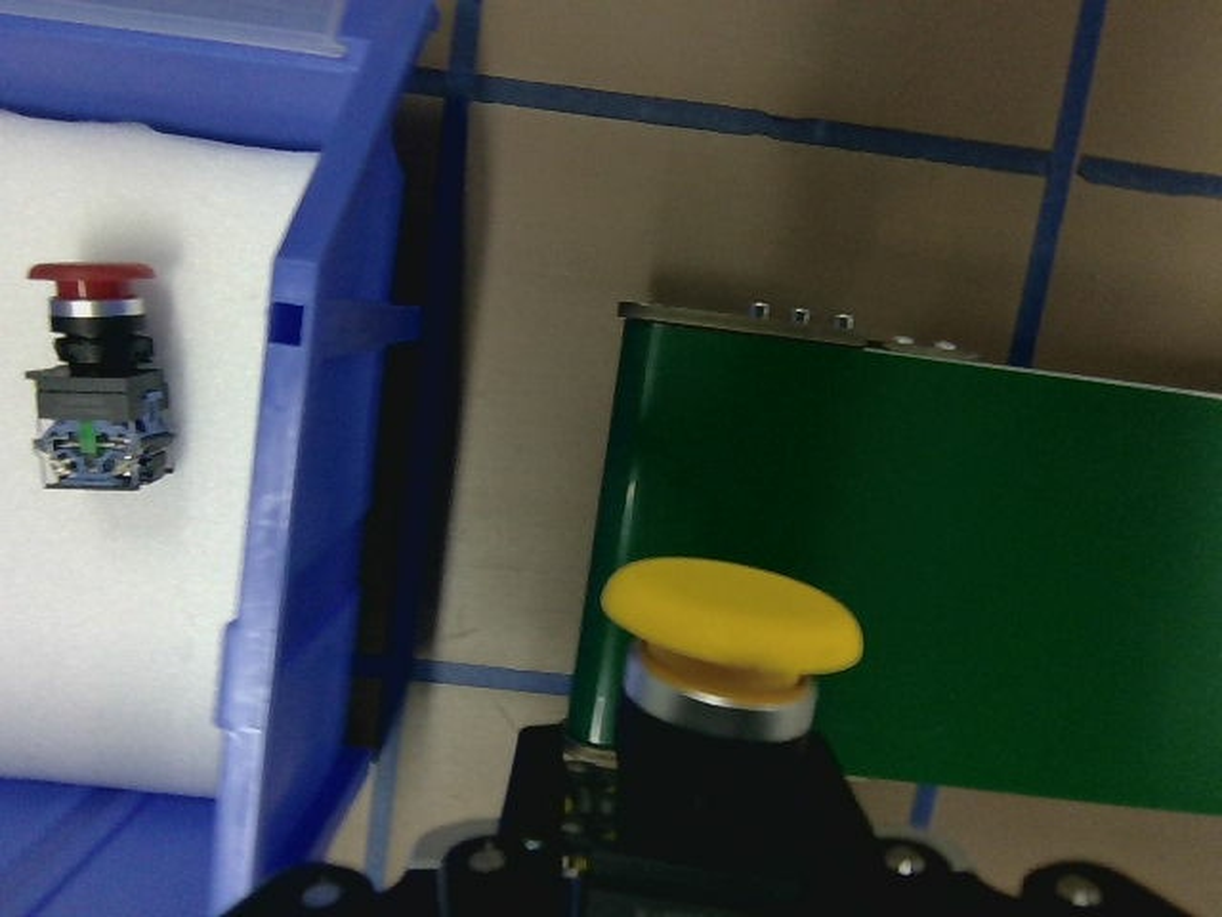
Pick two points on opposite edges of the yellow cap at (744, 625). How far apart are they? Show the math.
Physical span ≈ 4.0 cm
Edges: (612, 578), (851, 664)
Span in pixels = sqrt((851 - 612)^2 + (664 - 578)^2) = 254 px
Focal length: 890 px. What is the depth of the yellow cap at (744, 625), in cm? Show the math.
Distance = focal length * physical span / span in pixels = 890 * 4.0 / 254 = 14.0 cm
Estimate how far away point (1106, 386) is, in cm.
29.7
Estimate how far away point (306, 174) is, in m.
0.32
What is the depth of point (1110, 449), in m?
0.30
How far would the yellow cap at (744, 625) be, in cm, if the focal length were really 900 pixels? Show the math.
Distance = focal length * physical span / span in pixels = 900 * 4.0 / 254 = 14.2 cm
